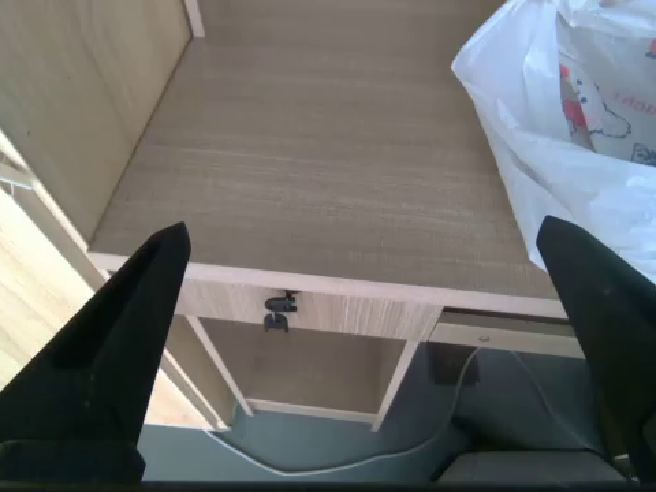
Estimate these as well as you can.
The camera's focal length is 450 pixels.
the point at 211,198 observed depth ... 0.374 m
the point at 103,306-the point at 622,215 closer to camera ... The point at 103,306
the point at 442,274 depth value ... 0.338 m
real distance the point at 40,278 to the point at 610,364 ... 0.396 m
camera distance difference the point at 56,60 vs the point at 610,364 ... 0.199 m
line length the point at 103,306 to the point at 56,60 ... 0.279 m
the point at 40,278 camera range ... 0.358 m
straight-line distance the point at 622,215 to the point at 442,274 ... 0.122 m
